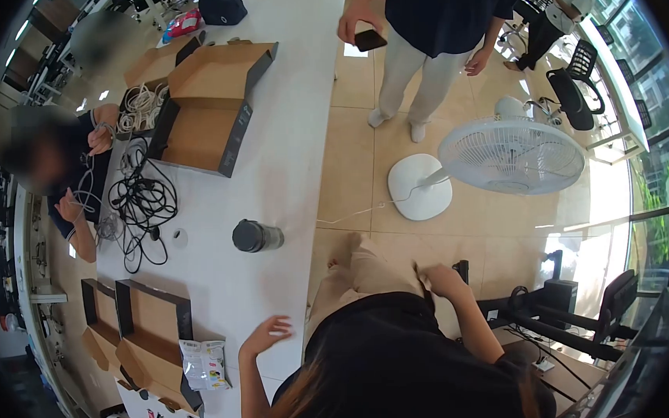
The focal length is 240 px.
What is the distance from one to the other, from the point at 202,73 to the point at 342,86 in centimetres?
116.4

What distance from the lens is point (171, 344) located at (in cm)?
59.4

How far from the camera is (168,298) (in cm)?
62.6

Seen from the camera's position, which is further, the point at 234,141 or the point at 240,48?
the point at 240,48

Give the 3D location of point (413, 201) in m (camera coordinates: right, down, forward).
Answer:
(0.467, -0.041, 1.361)

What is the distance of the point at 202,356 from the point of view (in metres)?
0.52

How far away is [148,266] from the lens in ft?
2.06

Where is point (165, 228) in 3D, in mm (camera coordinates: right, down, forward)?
(-557, 68, 645)

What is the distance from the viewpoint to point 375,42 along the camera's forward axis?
0.47m

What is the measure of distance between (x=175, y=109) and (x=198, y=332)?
798 millimetres

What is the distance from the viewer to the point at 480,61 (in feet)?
2.24

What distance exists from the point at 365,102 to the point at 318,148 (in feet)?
3.40

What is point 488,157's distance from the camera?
50.6 centimetres

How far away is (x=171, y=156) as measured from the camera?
67.8cm

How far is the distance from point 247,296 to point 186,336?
276mm

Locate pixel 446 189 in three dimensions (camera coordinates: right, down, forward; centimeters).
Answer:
(68.8, -11.6, 135.0)

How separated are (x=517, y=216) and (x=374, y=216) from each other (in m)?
1.10

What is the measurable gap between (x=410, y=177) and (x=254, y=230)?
43.29 inches

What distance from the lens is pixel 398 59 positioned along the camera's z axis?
2.863ft

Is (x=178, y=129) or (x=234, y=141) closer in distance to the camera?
(x=234, y=141)
